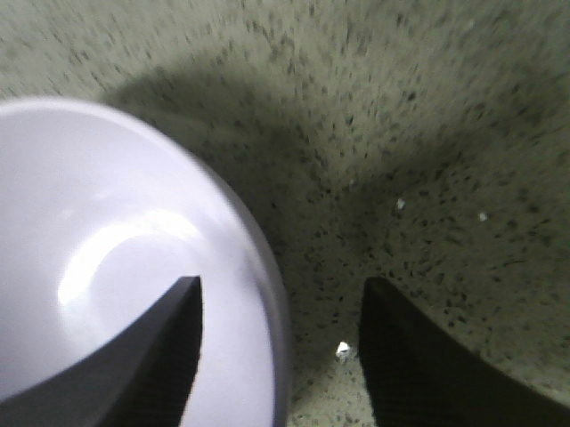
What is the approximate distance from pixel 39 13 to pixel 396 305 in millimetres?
185

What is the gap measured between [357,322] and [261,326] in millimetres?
33

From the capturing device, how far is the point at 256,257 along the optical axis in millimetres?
112

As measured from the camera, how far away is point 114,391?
66 millimetres

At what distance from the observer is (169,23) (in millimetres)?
164

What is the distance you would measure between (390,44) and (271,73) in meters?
0.041

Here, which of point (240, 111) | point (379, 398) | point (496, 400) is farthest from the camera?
point (240, 111)

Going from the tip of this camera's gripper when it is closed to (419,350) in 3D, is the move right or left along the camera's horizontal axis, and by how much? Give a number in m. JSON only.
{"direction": "right", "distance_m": 0.025}

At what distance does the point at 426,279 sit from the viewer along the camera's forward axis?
0.137 metres

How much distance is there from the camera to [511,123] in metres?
0.130

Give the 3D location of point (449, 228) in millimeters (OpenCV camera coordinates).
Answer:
(51, 9, 135)

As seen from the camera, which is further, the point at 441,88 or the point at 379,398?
the point at 441,88

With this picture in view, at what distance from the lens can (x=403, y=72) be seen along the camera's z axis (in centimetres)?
14.0

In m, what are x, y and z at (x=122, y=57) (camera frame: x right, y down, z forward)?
(-0.063, -0.056, 0.173)

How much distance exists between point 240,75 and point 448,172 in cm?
7.8

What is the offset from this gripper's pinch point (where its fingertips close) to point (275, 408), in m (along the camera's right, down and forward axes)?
(-0.002, 0.021, -0.013)

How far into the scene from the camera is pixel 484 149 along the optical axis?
133 millimetres

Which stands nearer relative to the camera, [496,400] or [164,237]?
[496,400]

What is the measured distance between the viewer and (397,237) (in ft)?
0.459

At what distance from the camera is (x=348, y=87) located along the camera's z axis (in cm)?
14.5

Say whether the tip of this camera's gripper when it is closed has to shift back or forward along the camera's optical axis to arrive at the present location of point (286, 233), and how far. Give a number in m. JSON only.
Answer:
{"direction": "forward", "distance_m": 0.031}

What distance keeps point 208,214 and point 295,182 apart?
0.032 metres

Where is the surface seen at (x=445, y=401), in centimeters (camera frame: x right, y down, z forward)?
(2.4, 3.0, 6.6)

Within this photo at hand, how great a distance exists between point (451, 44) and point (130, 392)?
0.127 meters

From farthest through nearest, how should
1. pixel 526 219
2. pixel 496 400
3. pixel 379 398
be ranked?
pixel 526 219, pixel 379 398, pixel 496 400

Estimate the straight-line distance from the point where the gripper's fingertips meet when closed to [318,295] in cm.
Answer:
3.0

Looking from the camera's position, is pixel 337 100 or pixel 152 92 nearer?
pixel 337 100
